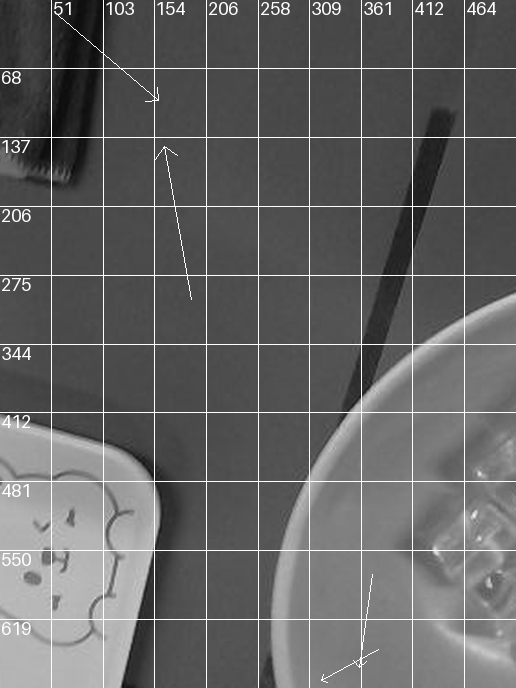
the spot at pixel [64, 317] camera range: 0.380 m
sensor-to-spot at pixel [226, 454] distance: 0.395 m
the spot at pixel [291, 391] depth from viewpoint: 0.383 m
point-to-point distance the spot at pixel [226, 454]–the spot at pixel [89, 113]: 0.166 m
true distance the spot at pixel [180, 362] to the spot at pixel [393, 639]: 0.206 m
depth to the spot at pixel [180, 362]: 0.383 m
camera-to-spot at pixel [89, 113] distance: 0.352 m
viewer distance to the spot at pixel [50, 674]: 0.438 m
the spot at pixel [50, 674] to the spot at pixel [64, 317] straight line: 0.198 m
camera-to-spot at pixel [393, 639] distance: 0.197 m
